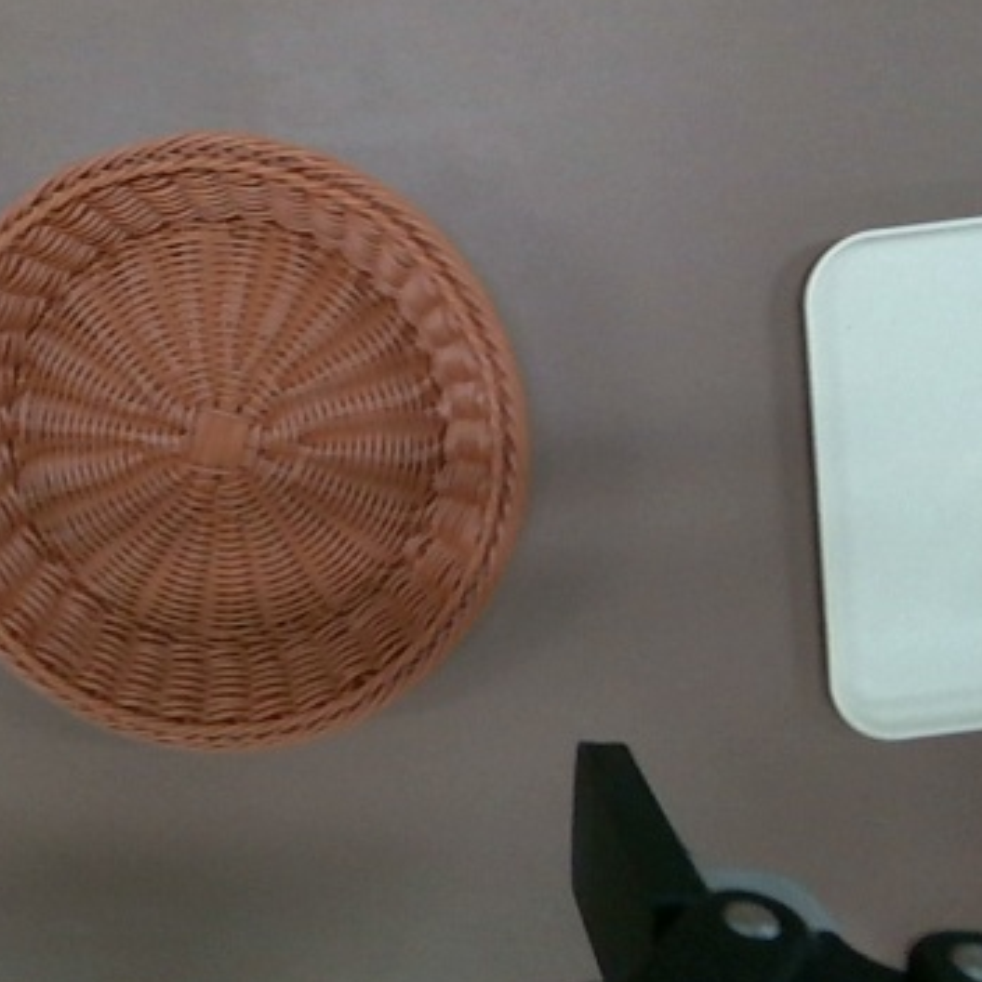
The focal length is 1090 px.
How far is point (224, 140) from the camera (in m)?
0.485
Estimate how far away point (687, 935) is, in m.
0.102
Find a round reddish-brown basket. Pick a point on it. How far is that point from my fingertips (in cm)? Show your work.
Where the fingertips would meet: at (264, 757), depth ≈ 16.3 cm
Round reddish-brown basket: at (221, 450), depth ≈ 55.3 cm
Forward = object depth - fingertip depth = 55.3 - 16.3 = 39.0 cm
Right of the fingertips ≈ -5.1 cm
Down from the fingertips ≈ -3.2 cm
Distance = √(forward² + right² + down²) = √(39.0² + (-5.1)² + (-3.2)²) = 39.5 cm
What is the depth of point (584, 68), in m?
0.533
